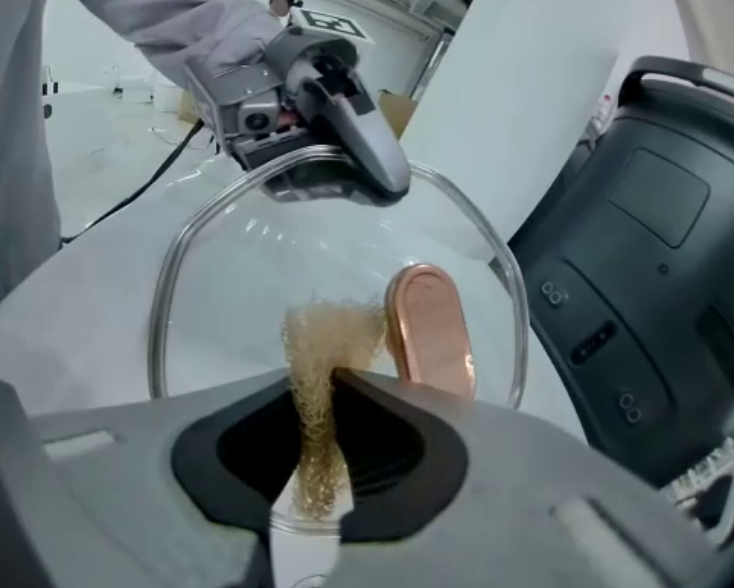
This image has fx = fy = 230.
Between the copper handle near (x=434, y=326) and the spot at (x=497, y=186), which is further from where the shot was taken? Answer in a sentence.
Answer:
The spot at (x=497, y=186) sits farther back.
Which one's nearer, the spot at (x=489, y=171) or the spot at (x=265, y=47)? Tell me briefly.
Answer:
Looks like the spot at (x=265, y=47).
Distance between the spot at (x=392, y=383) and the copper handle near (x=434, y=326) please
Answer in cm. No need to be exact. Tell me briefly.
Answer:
About 3 centimetres apart.
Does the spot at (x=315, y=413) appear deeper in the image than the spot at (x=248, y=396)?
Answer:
yes
